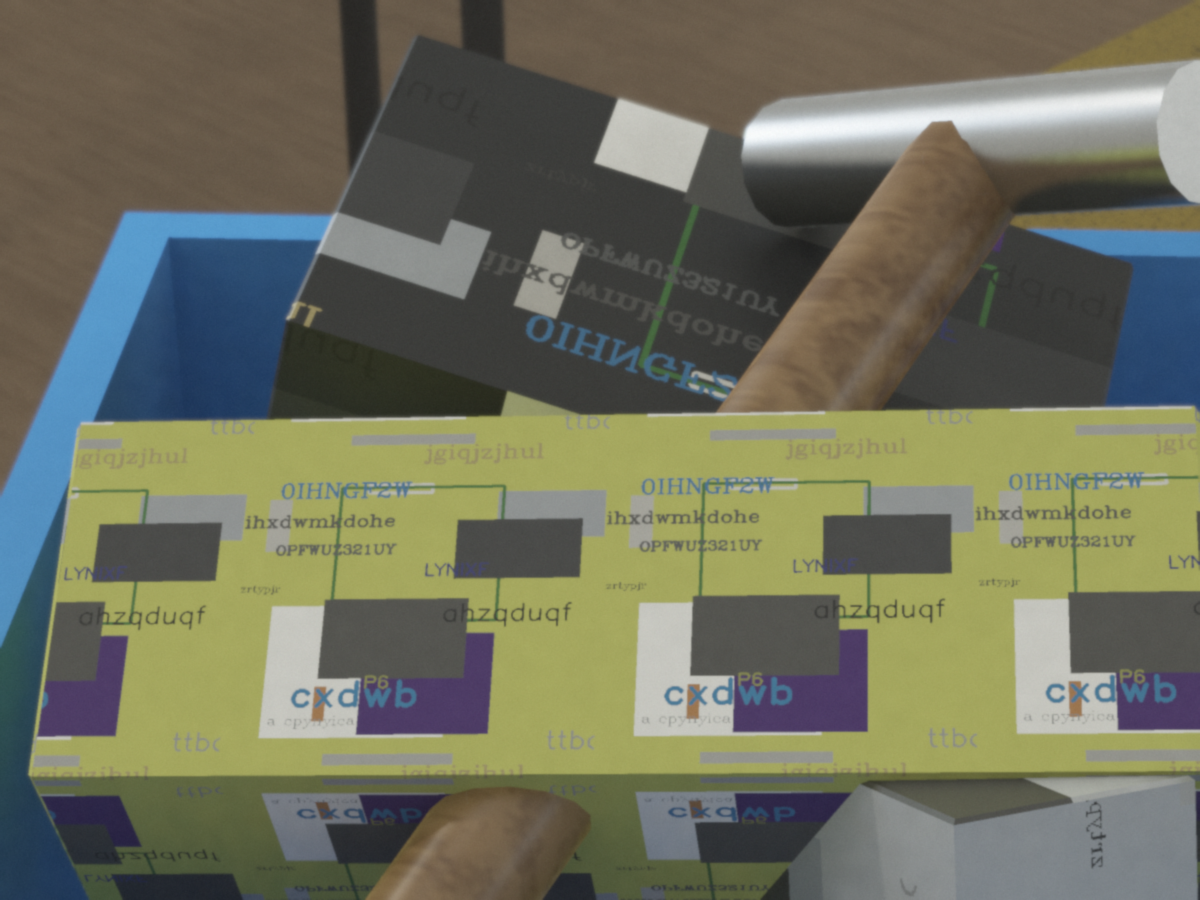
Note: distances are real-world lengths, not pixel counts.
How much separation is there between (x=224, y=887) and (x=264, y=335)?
22.1 centimetres

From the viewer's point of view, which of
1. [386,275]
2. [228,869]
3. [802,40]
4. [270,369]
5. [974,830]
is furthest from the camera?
[802,40]

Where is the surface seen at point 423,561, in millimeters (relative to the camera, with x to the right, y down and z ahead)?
(-31, 20, 651)

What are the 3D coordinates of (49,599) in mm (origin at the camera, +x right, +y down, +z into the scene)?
(-111, 30, 739)

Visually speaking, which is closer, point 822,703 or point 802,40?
point 822,703

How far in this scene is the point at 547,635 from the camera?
2.101 ft

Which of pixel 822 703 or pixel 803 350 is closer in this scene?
pixel 822 703

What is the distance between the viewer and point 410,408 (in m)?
0.725

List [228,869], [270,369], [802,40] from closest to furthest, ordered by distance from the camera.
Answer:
[228,869] < [270,369] < [802,40]

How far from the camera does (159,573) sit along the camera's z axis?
655 millimetres

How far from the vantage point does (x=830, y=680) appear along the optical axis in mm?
631

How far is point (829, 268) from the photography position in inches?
27.34

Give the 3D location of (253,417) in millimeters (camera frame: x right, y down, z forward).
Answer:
(-83, -8, 874)

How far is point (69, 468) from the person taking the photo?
75.9 cm

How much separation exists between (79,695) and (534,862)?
0.086 m

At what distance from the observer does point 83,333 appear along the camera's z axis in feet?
2.660

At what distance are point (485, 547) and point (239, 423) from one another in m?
0.054

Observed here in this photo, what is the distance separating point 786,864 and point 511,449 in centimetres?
8.9

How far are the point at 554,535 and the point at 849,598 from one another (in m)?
0.054

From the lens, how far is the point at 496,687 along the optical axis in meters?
0.636

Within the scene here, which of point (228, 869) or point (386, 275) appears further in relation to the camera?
point (386, 275)

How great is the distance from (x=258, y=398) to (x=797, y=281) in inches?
6.74

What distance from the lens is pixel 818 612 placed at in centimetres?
63.8
